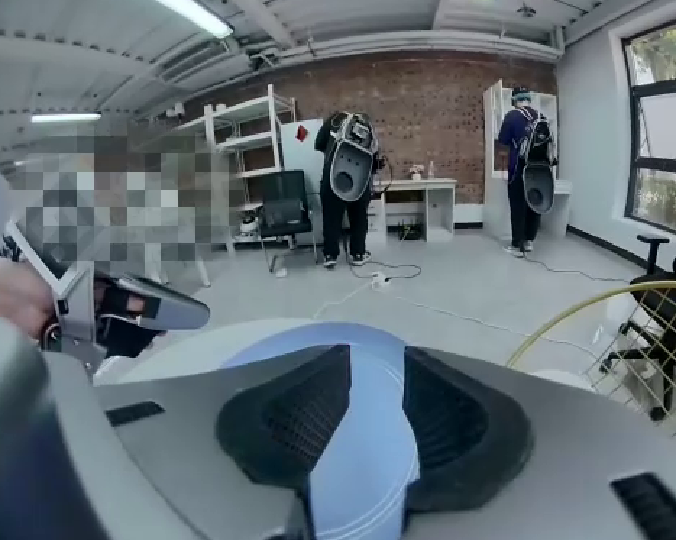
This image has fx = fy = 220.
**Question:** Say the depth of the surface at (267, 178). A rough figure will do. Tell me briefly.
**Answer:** The surface at (267, 178) sits about 2.3 metres away.

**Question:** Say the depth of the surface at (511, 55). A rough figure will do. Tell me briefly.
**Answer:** The surface at (511, 55) sits about 1.5 metres away.

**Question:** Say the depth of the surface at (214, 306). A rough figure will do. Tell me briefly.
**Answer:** The surface at (214, 306) sits about 1.7 metres away.

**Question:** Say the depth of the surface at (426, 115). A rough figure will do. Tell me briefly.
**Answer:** The surface at (426, 115) sits about 2.2 metres away.

